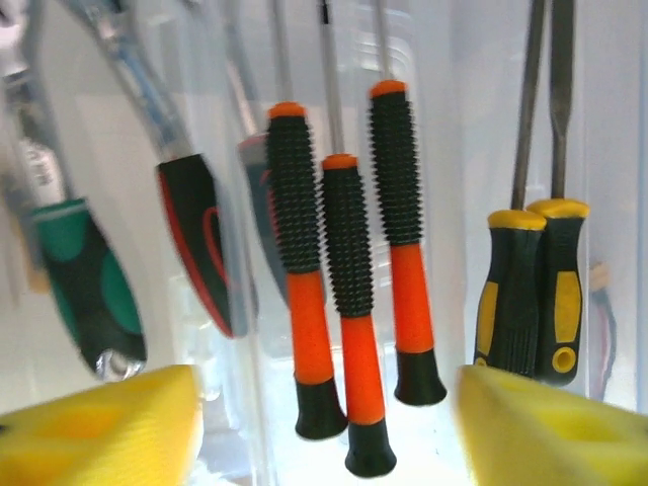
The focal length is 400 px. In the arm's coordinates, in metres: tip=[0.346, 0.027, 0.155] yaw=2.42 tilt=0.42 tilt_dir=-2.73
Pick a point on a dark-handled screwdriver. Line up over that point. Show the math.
Dark-handled screwdriver: pixel (559, 293)
Going straight down, the gripper lands at: (314, 354)
Gap right in the picture ≈ 0.077 m
Gap up in the picture ≈ 0.015 m
Picture right, in the arm's axes = (cos(yaw), sin(yaw)) = (cos(2.42), sin(2.42)) = (-0.751, 0.661)
Picture up, in the arm's axes = (-sin(yaw), cos(yaw)) = (-0.661, -0.751)
Move = gap right * picture right + gap up * picture up = 0.077 * (-0.751, 0.661) + 0.015 * (-0.661, -0.751) = (-0.068, 0.040) m
Goal = tip + move = (0.346, 0.027) + (-0.068, 0.040) = (0.278, 0.067) m
Distance to move = sqrt((-0.068)^2 + 0.040^2) = 0.079 m
Lined up already (within 0.02 m)? 0.079 >= 0.02, so no
